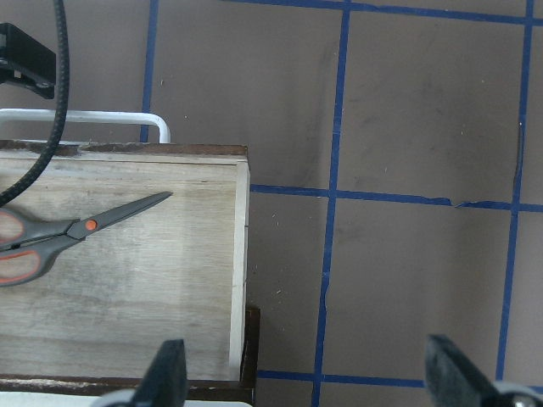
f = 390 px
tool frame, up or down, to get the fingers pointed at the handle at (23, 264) Move down.
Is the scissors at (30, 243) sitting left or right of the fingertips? I'd say left.
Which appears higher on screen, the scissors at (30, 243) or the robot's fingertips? In the picture, the scissors at (30, 243) appears higher than the robot's fingertips.
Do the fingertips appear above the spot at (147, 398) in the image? Yes.
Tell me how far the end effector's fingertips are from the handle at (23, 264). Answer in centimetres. Looks like 33.3 cm.
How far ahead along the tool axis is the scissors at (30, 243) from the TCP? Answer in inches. Approx. 8.4 in.
